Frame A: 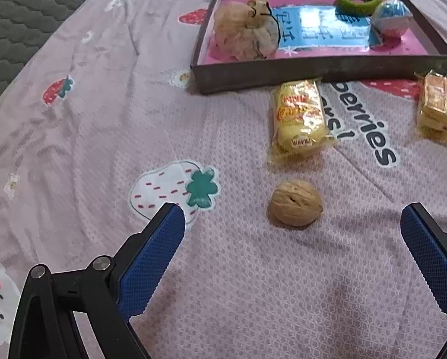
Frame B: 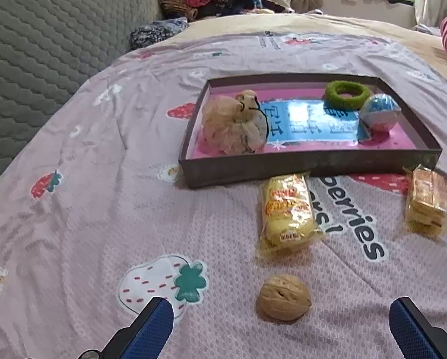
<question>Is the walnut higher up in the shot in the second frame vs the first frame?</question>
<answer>No</answer>
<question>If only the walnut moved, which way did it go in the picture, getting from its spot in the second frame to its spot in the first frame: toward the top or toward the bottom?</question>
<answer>Toward the top</answer>
